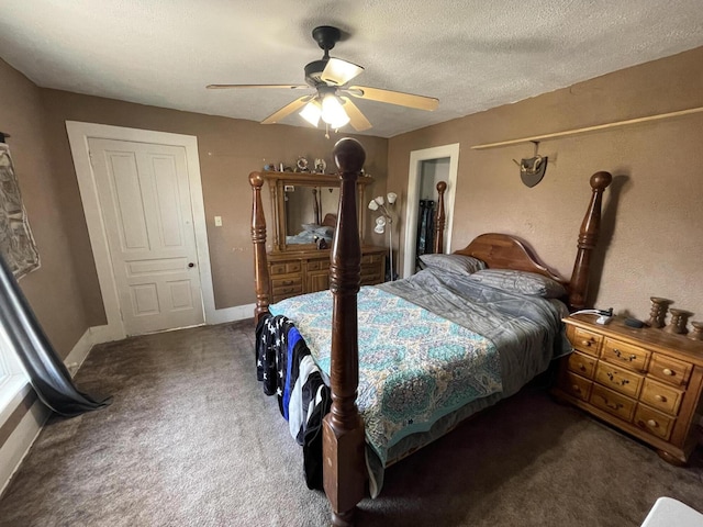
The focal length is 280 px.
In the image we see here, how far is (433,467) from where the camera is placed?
5.24 feet

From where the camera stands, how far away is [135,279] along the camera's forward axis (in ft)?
9.86

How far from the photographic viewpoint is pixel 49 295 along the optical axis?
7.23 feet

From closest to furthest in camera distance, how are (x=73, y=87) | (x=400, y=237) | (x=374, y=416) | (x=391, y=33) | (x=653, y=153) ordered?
1. (x=374, y=416)
2. (x=391, y=33)
3. (x=653, y=153)
4. (x=73, y=87)
5. (x=400, y=237)

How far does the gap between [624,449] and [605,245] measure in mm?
1346

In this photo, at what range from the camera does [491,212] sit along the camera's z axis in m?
2.89

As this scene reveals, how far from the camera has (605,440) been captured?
1768 millimetres

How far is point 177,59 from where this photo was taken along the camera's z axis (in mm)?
1852

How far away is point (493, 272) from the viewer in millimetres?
2496

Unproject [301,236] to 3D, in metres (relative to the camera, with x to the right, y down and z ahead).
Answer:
(-0.63, -0.34, 3.59)

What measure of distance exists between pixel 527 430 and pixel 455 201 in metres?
2.27

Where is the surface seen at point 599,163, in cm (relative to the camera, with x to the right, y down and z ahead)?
(186, -75, 213)

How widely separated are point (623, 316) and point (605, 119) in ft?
4.73

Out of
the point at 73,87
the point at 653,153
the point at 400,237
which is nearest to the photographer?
the point at 653,153

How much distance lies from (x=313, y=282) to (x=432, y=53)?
8.17ft

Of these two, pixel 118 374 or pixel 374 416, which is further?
pixel 118 374

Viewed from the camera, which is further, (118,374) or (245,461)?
(118,374)

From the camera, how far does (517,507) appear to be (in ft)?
4.53

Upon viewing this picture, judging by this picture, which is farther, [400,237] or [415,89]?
[400,237]

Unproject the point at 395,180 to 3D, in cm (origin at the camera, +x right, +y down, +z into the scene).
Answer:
(64, -120, 410)

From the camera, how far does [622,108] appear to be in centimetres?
198

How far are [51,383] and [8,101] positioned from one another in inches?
75.7

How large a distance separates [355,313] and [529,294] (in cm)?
178
